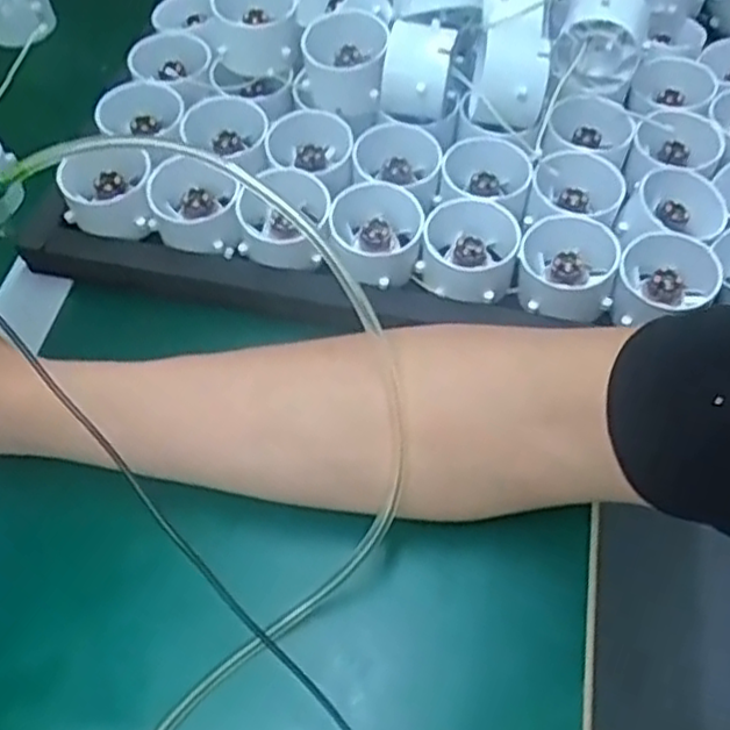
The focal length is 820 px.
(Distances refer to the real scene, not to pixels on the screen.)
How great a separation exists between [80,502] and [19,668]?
7.6 centimetres

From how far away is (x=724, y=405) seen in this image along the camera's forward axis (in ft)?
0.890

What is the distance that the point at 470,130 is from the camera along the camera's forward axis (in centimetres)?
47.1

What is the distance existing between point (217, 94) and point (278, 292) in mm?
147

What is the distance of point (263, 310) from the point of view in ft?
1.481

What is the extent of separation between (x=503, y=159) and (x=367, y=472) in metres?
0.207

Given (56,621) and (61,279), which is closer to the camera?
(56,621)

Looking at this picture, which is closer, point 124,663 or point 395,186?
point 124,663

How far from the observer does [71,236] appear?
0.461 m

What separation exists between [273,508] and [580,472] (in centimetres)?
13.9

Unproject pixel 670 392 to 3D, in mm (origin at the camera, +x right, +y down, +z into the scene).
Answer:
(108, 10, 289)

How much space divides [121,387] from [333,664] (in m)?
0.152

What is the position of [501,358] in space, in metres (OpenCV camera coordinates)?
(0.057, -0.003, 0.339)

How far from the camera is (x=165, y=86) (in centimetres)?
48.3

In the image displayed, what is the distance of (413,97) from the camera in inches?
17.83

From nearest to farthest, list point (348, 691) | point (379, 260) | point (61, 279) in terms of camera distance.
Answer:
point (348, 691), point (379, 260), point (61, 279)

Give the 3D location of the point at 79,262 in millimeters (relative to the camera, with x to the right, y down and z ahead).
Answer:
(-160, -58, 457)

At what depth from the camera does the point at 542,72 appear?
0.438 m

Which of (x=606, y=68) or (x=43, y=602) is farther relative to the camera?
(x=606, y=68)

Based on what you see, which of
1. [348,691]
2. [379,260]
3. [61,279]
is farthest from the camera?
[61,279]

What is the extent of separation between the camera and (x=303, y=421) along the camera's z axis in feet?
1.147

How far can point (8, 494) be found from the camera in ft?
1.270

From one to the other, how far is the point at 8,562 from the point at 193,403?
0.383ft
